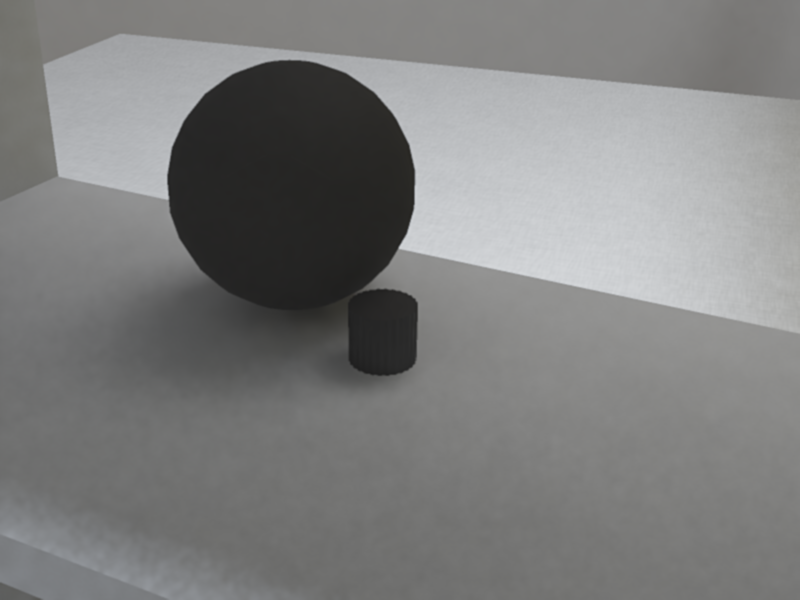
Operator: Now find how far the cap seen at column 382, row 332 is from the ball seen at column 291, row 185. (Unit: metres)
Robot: roughly 0.042 m
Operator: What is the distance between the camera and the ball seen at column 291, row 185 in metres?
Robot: roughly 0.253 m
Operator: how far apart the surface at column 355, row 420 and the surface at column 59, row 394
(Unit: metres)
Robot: roughly 0.072 m
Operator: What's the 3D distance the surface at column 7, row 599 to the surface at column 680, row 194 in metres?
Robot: roughly 0.784 m
